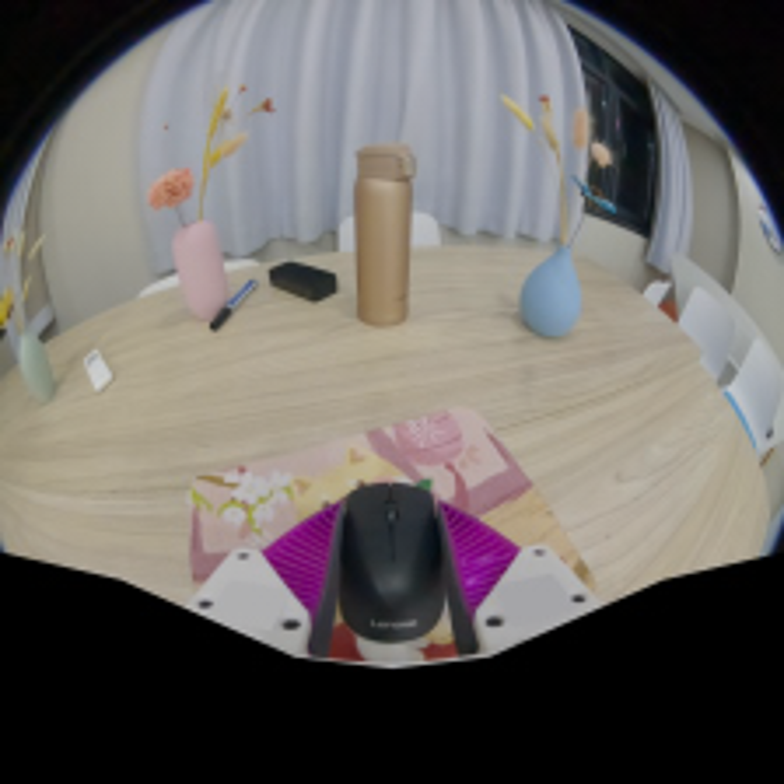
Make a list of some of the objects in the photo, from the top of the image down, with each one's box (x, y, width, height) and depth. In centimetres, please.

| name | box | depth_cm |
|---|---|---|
| gold water bottle | [354, 144, 62, 182] | 24.5 |
| white chair | [340, 214, 101, 38] | 95.3 |
| pink vase | [172, 220, 56, 102] | 31.4 |
| blue vase | [518, 245, 63, 91] | 32.5 |
| black case | [270, 262, 66, 39] | 40.7 |
| pink floral mouse pad | [189, 410, 403, 248] | 23.5 |
| small white plastic object | [476, 546, 126, 108] | 6.9 |
| small white plastic object | [186, 550, 126, 108] | 6.8 |

